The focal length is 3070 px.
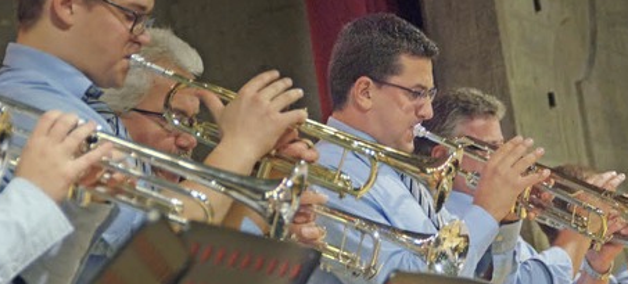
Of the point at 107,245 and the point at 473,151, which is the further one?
the point at 473,151

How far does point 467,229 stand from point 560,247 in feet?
8.66

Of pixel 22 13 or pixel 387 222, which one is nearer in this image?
pixel 22 13

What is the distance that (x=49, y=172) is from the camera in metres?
5.89

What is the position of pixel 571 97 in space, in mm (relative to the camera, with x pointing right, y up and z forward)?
(1391, 239, 16591)

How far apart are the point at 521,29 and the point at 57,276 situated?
976cm

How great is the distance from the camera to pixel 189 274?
18.7 feet

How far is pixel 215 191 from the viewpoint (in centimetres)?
688

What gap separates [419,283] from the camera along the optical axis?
6.86 meters

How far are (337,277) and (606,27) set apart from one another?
336 inches

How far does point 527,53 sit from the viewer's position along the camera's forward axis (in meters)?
15.8

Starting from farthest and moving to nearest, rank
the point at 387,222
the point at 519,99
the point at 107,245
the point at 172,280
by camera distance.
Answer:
1. the point at 519,99
2. the point at 387,222
3. the point at 107,245
4. the point at 172,280

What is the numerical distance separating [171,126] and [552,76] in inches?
291

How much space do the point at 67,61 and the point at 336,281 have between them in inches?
76.1

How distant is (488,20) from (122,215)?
27.7 ft

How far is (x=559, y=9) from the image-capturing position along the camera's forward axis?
16.7 metres

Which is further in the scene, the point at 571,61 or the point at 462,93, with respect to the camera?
the point at 571,61

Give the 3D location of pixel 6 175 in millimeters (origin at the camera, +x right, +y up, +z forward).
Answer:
(-686, -74, 6850)

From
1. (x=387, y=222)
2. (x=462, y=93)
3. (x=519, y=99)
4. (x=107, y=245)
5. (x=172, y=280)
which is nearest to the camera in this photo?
(x=172, y=280)

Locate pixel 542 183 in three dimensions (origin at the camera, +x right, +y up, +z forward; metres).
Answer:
(0.81, -0.15, 10.95)

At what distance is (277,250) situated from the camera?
19.3 ft

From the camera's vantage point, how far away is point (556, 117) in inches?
630

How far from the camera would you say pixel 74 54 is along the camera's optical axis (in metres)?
7.59
